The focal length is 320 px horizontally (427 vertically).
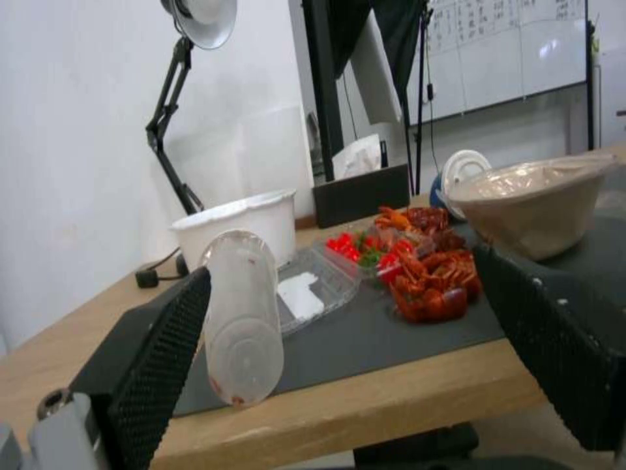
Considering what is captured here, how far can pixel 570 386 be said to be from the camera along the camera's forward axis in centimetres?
7.5

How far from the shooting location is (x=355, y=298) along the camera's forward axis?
1.164ft

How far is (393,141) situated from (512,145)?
1.172 m

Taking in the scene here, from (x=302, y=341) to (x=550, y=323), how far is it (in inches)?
9.45

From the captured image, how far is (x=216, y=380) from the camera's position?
22.2 centimetres

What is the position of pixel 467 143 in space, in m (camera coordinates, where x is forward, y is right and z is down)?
(2.928, 1.398, -0.670)

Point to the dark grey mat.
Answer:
[365, 339]

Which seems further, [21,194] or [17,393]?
[21,194]

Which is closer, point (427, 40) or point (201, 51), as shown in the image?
point (201, 51)

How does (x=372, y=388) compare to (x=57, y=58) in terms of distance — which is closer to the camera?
(x=372, y=388)

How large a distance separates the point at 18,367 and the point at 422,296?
1.673 feet

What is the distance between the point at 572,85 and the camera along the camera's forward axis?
2.578 meters

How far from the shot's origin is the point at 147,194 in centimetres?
83.2

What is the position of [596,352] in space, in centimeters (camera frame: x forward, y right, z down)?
(6.7, 5.9, 1.8)

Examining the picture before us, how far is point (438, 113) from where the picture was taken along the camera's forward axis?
8.435 ft

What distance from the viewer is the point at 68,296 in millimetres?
866

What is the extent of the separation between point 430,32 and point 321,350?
8.854ft

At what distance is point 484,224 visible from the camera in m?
0.334
